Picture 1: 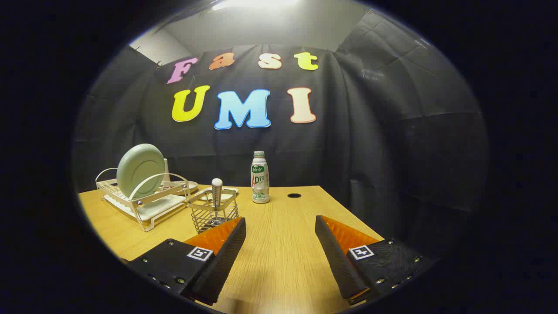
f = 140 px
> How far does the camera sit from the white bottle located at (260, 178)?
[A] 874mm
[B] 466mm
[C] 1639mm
B
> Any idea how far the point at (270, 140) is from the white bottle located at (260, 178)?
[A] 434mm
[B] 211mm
A
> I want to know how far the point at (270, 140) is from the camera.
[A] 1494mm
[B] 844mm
B
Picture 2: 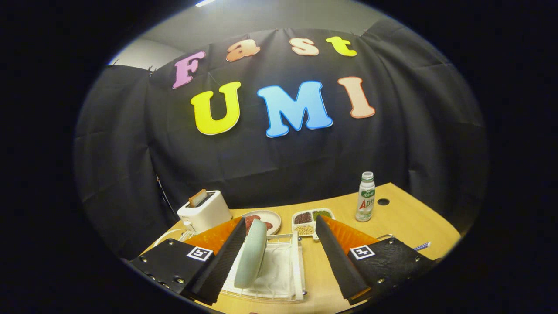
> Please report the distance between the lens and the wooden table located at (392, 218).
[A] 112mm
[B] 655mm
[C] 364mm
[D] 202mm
C
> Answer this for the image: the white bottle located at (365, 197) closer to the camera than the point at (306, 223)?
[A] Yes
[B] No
A
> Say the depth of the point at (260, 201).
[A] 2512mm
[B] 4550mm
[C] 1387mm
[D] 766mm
D
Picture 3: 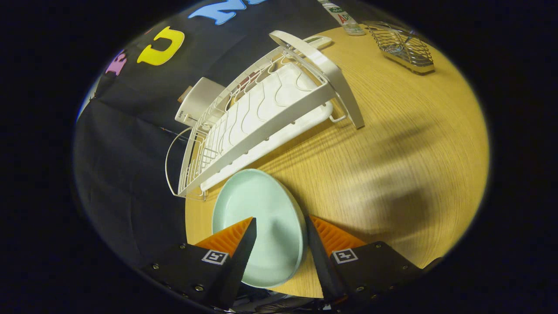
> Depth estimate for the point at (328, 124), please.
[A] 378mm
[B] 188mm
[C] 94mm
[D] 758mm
B
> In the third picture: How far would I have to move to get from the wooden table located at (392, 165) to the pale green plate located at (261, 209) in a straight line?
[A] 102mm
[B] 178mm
B
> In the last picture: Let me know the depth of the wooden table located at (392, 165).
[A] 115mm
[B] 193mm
A
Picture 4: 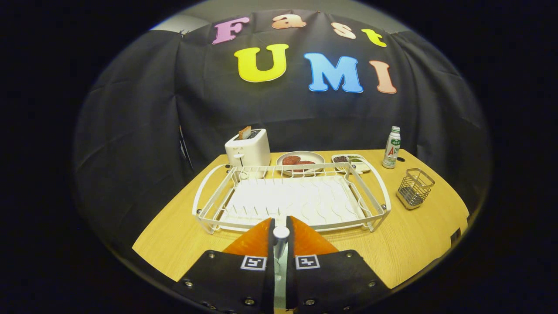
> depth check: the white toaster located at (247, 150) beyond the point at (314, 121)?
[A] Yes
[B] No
B
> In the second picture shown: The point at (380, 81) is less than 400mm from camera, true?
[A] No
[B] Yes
A
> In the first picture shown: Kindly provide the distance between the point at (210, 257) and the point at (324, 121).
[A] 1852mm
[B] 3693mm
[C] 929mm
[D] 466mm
C
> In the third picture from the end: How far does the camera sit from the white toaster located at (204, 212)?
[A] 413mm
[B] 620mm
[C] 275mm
A
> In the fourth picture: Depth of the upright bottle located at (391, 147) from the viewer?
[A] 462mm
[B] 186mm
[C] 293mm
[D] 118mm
A
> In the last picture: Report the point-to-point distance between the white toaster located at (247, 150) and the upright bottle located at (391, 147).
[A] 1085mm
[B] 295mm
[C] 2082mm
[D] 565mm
D
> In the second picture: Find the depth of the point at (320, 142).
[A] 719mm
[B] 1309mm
A
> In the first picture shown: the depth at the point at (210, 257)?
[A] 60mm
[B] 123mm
A
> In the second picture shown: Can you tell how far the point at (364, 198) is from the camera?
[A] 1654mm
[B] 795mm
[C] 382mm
C
